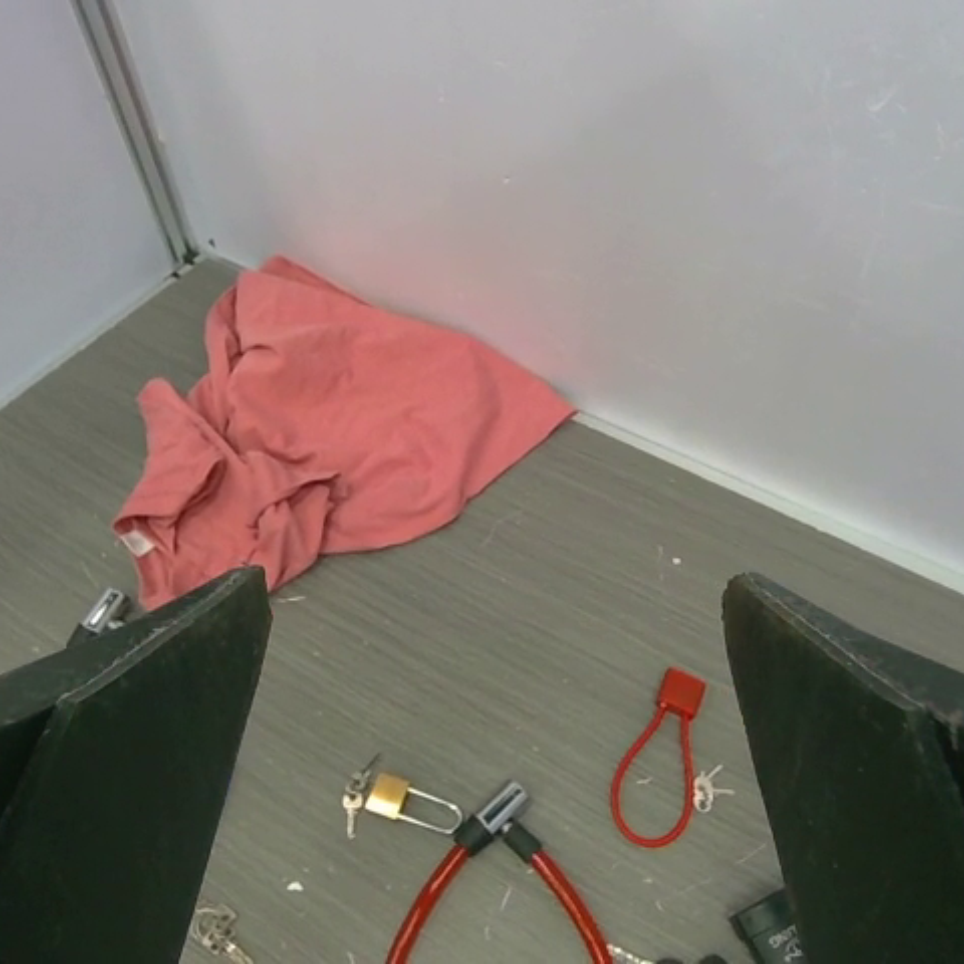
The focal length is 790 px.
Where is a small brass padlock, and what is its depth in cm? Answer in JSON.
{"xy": [388, 794], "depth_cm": 59.7}
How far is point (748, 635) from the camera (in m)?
0.134
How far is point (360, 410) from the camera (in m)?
0.845
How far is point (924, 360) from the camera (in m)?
0.621
